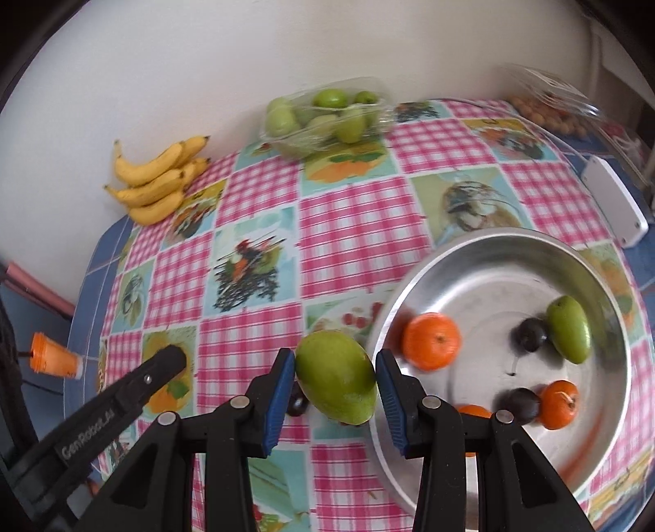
The estimated depth of the surface at (160,385) from the camera is 11.1 cm.
The straight-line distance between the surface at (293,280) and the surface at (401,343) is 11.8 cm.
Measured from the camera, the closer of the surface at (262,423) and the surface at (148,420) is the surface at (262,423).
Of the surface at (342,146) and the surface at (223,152), the one in front from the camera's view is the surface at (342,146).
Comparing how far the surface at (401,343) and the surface at (293,280) are from the camera, the farther is the surface at (293,280).
The distance from the surface at (148,420) to the surface at (262,423) is 27.9 cm.
Going straight from the surface at (342,146) to the surface at (160,385) covers 33.5 cm.
